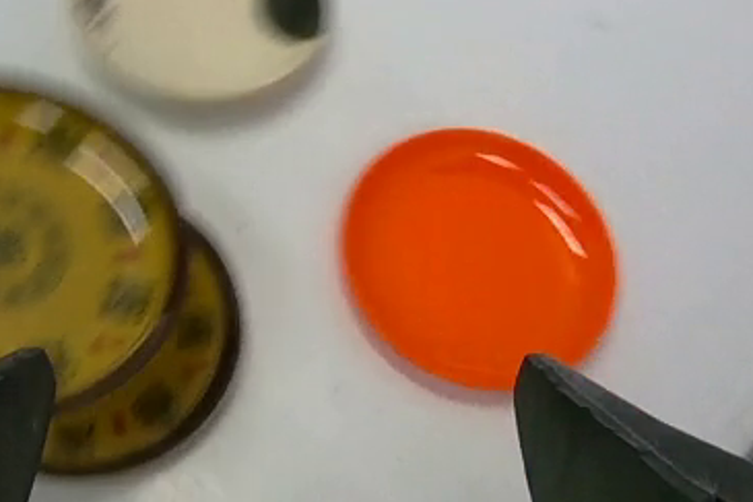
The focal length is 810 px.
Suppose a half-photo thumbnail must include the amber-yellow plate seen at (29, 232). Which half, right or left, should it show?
left
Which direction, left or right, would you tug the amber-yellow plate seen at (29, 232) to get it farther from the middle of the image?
left
